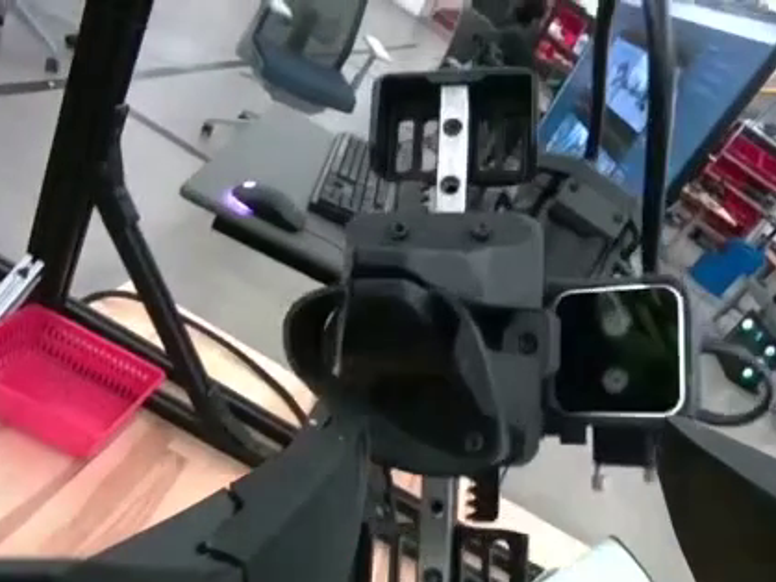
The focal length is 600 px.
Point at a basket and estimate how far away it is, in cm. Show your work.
Position in the image: (43, 377)
Edges: (22, 430), (76, 327)
Size in pixels = √((76 − 22)² + (430 − 327)²) = 116 px
Physical size ≈ 11.9 cm
Depth = focal length × physical size ÷ size in pixels = 600 × 11.9 ÷ 116 = 61.6 cm
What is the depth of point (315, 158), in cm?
124.4
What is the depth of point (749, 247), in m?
5.596
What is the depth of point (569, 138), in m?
1.139
